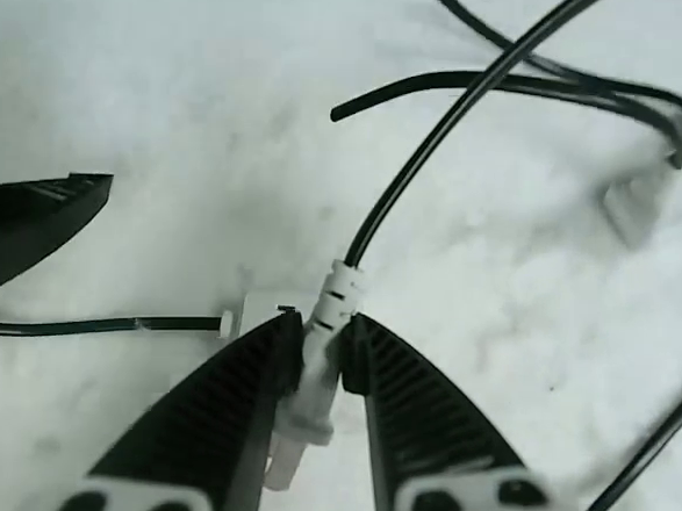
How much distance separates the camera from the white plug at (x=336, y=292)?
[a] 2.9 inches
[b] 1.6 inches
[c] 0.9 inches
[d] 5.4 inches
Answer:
d
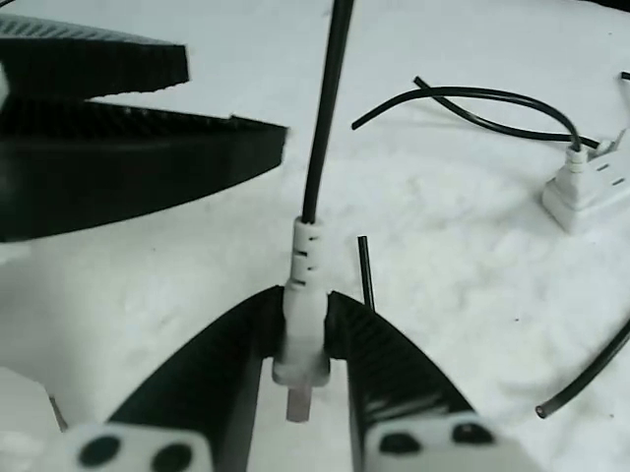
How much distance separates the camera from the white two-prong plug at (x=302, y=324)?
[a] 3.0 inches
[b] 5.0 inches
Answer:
b
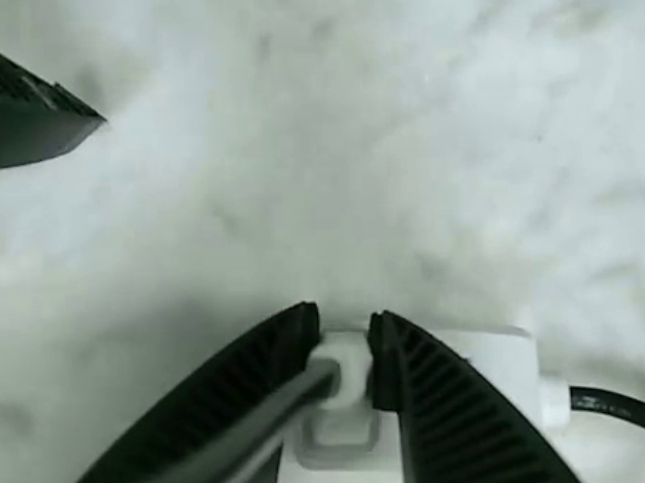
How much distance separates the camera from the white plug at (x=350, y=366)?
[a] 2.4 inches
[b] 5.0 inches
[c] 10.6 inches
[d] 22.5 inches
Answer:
b
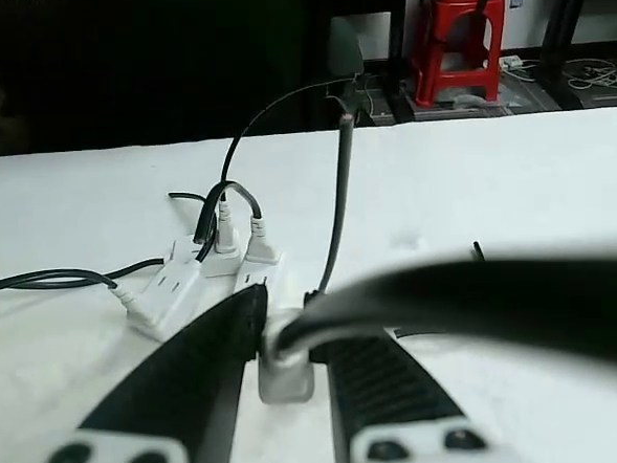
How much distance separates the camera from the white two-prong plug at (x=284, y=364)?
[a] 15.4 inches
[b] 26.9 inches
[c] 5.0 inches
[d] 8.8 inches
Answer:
c
